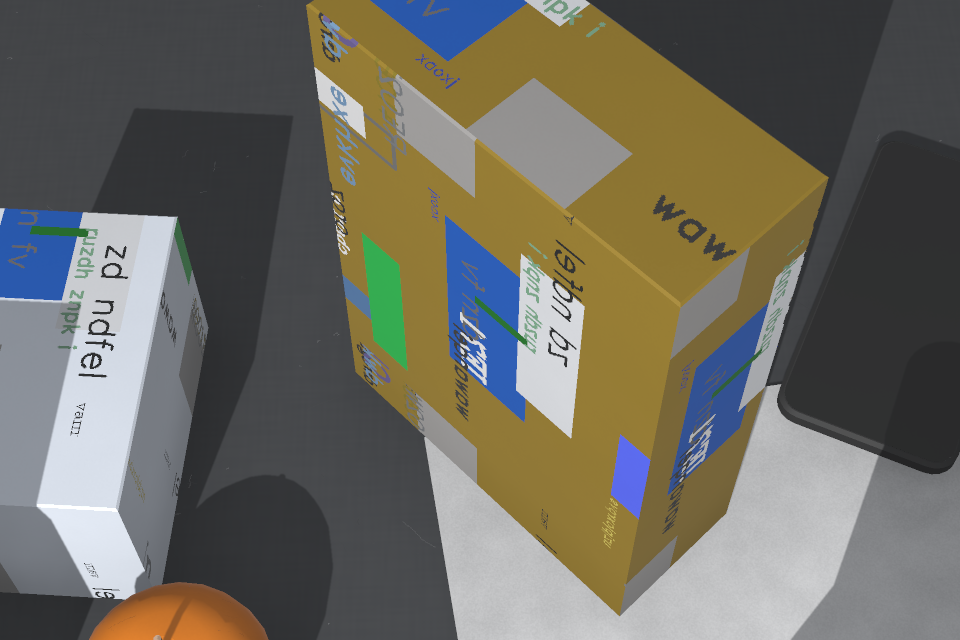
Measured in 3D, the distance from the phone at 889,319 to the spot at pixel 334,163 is 0.252 m.
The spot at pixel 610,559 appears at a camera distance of 0.552 m.
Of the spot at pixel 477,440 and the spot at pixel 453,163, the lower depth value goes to the spot at pixel 453,163.
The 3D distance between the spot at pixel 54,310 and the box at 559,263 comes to 0.213 m.
